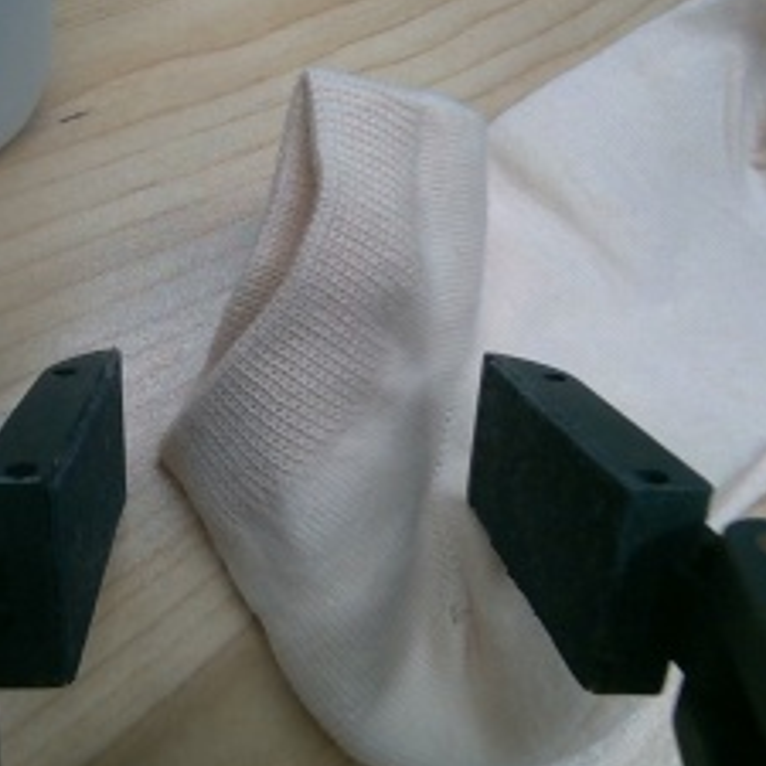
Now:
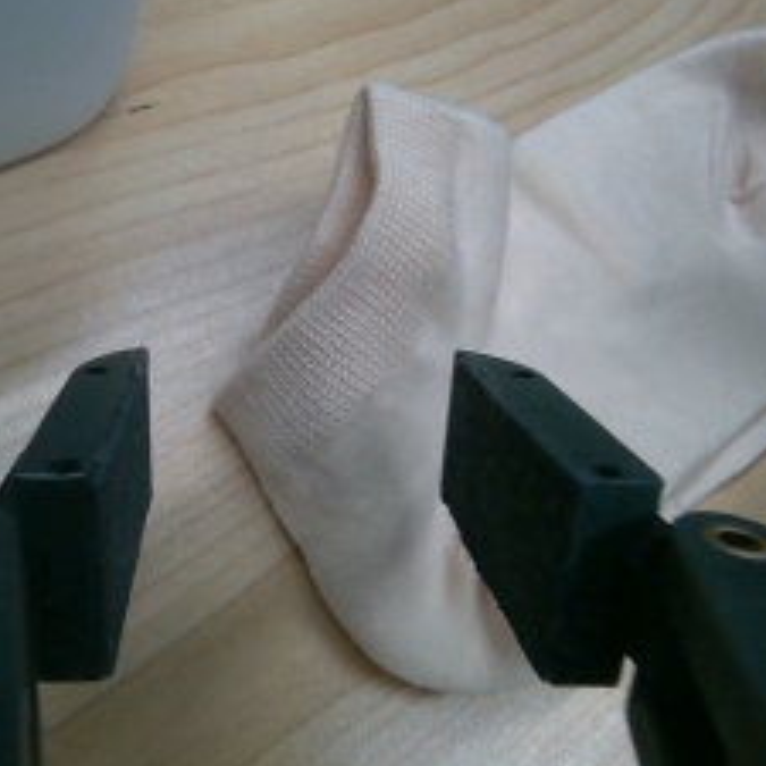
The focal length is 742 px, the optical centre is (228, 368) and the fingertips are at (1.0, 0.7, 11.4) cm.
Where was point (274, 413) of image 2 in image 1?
[218, 465]
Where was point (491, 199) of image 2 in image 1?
[463, 194]
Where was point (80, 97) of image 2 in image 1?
out of view
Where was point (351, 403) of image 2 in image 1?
[302, 453]
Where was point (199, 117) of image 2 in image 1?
[140, 121]
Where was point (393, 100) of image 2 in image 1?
[337, 88]
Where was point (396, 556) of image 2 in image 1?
[365, 630]
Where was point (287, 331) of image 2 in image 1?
[225, 371]
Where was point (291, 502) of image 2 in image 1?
[244, 566]
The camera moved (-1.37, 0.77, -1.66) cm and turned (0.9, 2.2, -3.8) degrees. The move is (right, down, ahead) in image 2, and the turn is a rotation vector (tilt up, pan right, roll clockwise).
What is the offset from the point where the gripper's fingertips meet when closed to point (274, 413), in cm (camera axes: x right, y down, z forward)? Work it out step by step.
Same point in image 1: (218, 465)
Lens distortion: small
Without the rotation = (218, 465) rotated by (-0.9, -2.2, 3.8) degrees = (183, 475)
Parallax in x = 183 - 274 = -91 px
Pixels from centre = 183 - 228 = -45 px
Depth = (focal length · move right - pixels from centre · move ahead) / parallax = (742 · (-1.37) - (-45) · (-1.66)) / (-91) = (-1016.54 - 74.7) / (-91) = -1091.24 / (-91) = 12.0 cm
Right of the camera = (x - centre x) · depth / focal length = (274 - 228) · 12.0 / 742 = 0.7 cm
Down from the camera = (y - centre y) · depth / focal length = (413 - 368) · 12.0 / 742 = 0.7 cm
Offset = (right, down, depth) - fingertips = (0.7, 0.7, 12.0) - (1.0, 0.7, 11.4) = (-0.3, 0.0, 0.6) cm
Between the fingers? maybe
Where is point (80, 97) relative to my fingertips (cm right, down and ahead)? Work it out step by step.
Same point in image 1: out of view, so can't triangulate
Estimated depth ≈ 14.0 cm
Right of the camera = (x - centre x) · depth / focal length = (80 - 228) · 14.0 / 742 = -2.8 cm
Down from the camera = (y - centre y) · depth / focal length = (97 - 368) · 14.0 / 742 = -5.1 cm
Offset = (right, down, depth) - fingertips = (-2.8, -5.1, 14.0) - (1.0, 0.7, 11.4) = (-3.8, -5.8, 2.6) cm
Between the fingers? no
